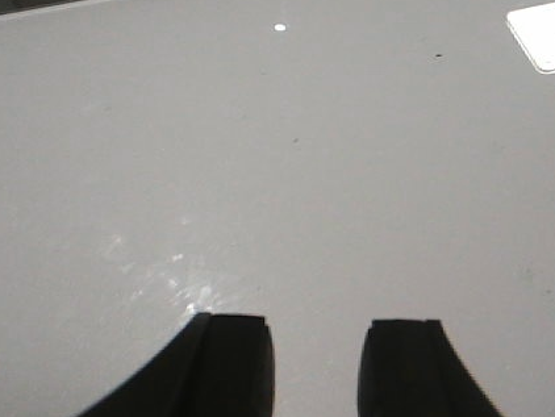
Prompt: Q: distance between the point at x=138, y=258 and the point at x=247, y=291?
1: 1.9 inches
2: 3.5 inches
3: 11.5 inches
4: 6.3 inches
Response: 2

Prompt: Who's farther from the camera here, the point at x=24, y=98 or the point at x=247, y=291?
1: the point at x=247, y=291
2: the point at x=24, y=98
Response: 2

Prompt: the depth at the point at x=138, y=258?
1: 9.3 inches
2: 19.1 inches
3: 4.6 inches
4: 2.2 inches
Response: 2

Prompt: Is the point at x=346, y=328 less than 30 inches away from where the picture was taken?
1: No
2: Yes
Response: 2

